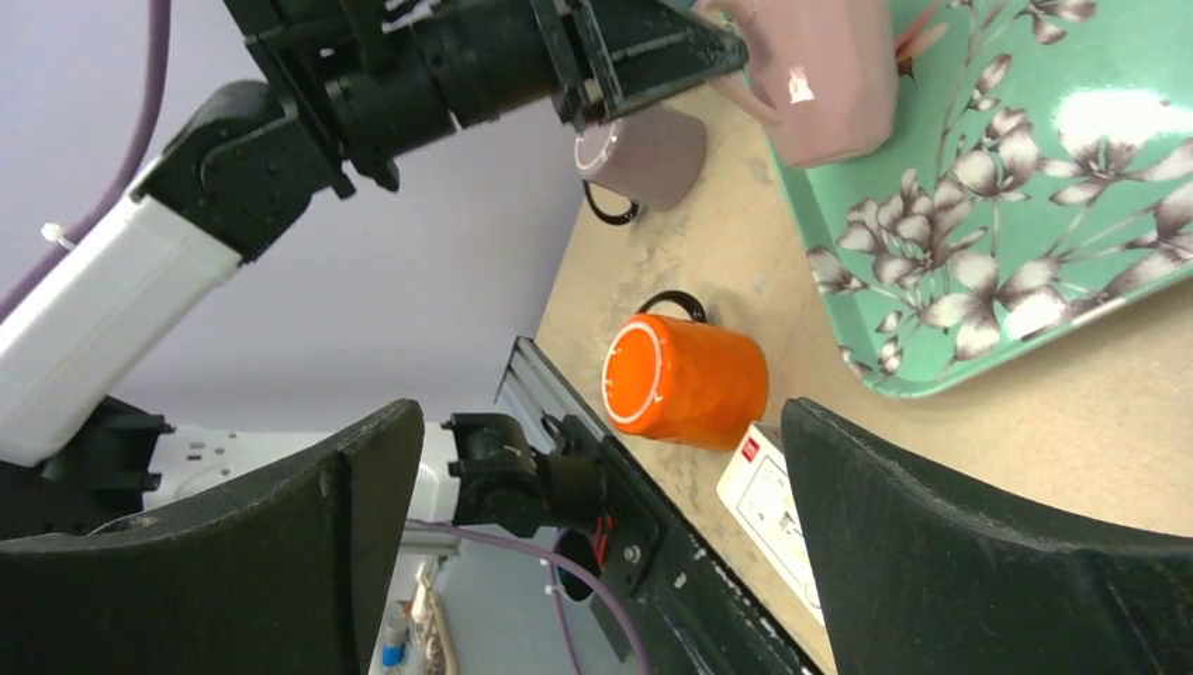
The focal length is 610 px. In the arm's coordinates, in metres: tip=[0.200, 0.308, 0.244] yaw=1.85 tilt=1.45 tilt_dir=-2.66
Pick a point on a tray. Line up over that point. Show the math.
Tray: pixel (988, 232)
Going straight down, the gripper lands at: (1057, 501)
Offset right in the image ≈ 0.010 m, ignoring height (the point only appears left of the landing spot because of the viewpoint)
Offset up in the image ≈ 0.131 m
Image right, in the arm's axes = (cos(yaw), sin(yaw)) = (cos(1.85), sin(1.85)) = (-0.276, 0.961)
Image up, in the arm's axes = (-sin(yaw), cos(yaw)) = (-0.961, -0.276)
Move = offset right × image right + offset up × image up = 0.010 × (-0.276, 0.961) + 0.131 × (-0.961, -0.276) = (-0.129, -0.027) m
New position = tip + move = (0.200, 0.308) + (-0.129, -0.027) = (0.071, 0.281) m
Distance to move = √((-0.129)² + (-0.027)²) = 0.132 m
Lined up already (within 0.02 m)? 0.132 ≥ 0.02, so no
